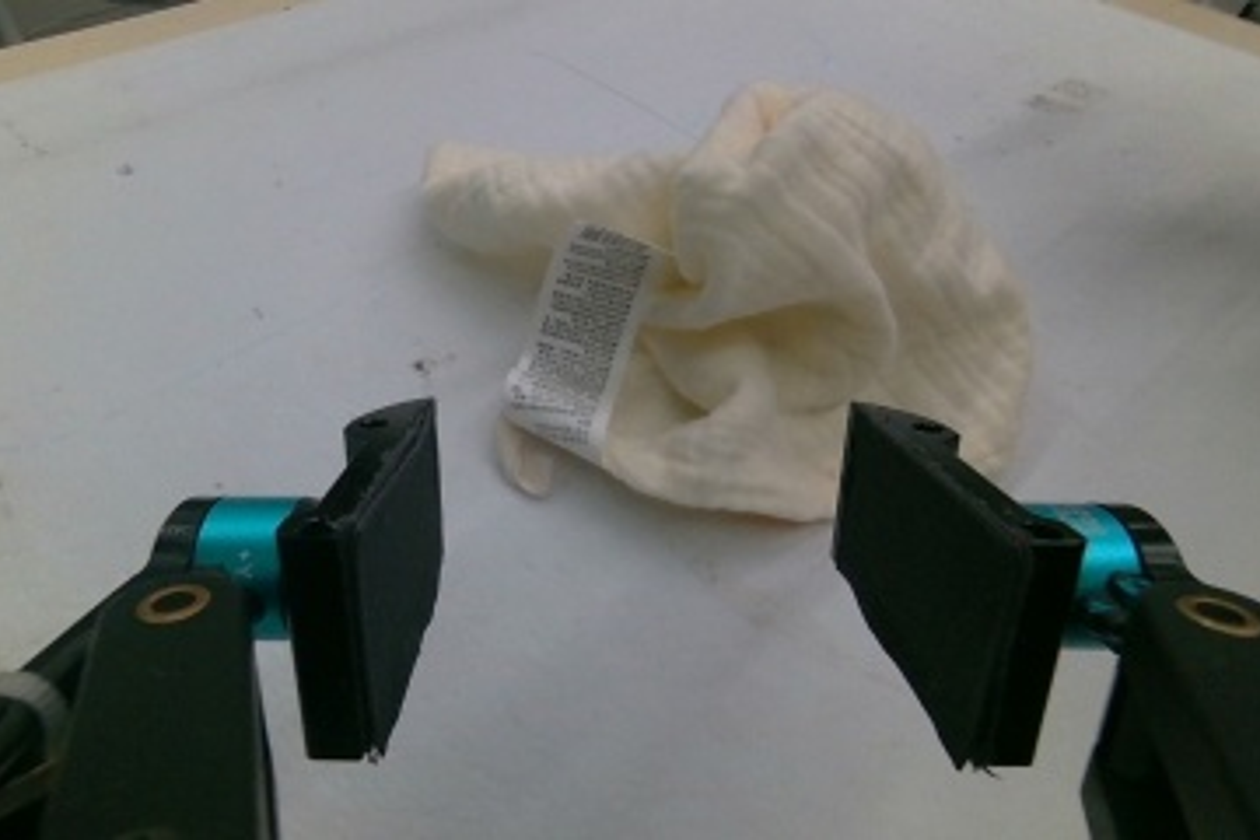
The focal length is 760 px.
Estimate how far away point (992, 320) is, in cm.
21.5
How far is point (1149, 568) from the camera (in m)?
0.074
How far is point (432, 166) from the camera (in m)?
0.258
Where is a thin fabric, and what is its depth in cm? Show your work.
Pixel: (838, 299)
Endpoints: (703, 138), (776, 516)
Size in pixels = √((776 - 703)² + (516 - 138)²) = 385 px
Real size ≈ 9.6 cm
Distance from the camera = focal length × real size / size in pixels = 760 × 9.6 / 385 = 19.0 cm
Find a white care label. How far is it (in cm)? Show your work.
Pixel: (607, 267)
Endpoints: (547, 438), (617, 232)
Size in pixels = √((617 - 547)² + (438 - 232)²) = 218 px
Real size ≈ 5.6 cm
Distance from the camera = focal length × real size / size in pixels = 760 × 5.6 / 218 = 19.5 cm
